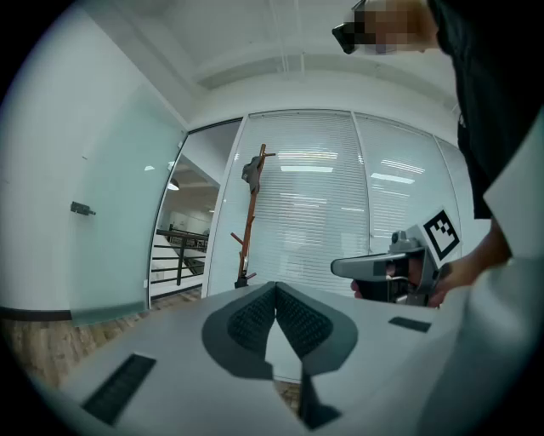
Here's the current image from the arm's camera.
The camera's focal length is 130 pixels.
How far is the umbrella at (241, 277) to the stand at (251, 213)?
Around 36 centimetres.
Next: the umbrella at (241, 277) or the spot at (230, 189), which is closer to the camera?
The umbrella at (241, 277).
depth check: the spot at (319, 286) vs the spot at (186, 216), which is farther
The spot at (186, 216).
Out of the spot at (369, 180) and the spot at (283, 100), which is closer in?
The spot at (369, 180).
